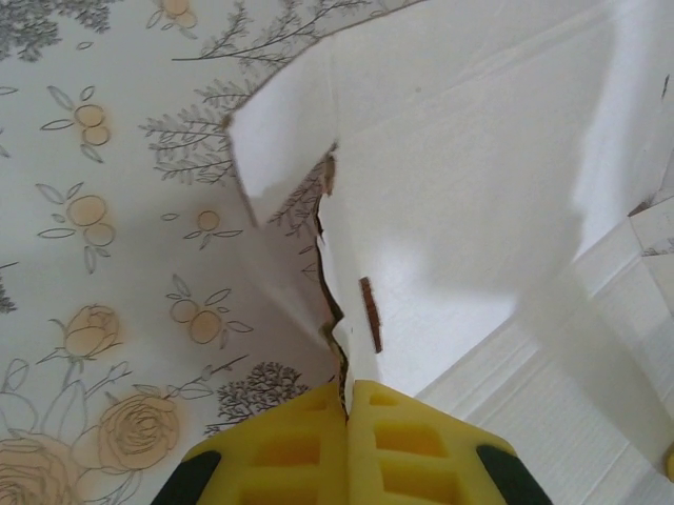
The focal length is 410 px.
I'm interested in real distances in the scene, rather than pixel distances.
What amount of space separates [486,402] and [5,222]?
214 mm

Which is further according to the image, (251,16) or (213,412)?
(251,16)

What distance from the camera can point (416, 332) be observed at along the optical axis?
0.593 ft

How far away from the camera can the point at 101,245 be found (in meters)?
0.151

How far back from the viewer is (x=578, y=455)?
0.707 feet

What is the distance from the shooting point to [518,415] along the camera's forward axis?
0.206 metres

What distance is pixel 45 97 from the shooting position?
0.151 meters

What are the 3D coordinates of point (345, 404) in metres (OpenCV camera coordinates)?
(0.001, 0.029, 0.079)

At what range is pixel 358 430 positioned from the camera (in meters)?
0.069

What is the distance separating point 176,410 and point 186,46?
148mm

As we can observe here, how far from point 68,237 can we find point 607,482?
0.285m

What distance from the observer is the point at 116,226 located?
154mm

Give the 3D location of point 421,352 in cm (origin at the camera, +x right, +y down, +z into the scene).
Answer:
(3.7, 4.5, 18.6)

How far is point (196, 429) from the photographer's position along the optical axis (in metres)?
0.154

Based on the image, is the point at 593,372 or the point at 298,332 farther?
the point at 593,372

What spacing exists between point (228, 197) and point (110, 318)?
2.51 inches

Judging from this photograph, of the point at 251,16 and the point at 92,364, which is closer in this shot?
the point at 92,364

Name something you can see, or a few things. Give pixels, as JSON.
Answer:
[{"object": "paper box", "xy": [474, 200]}]
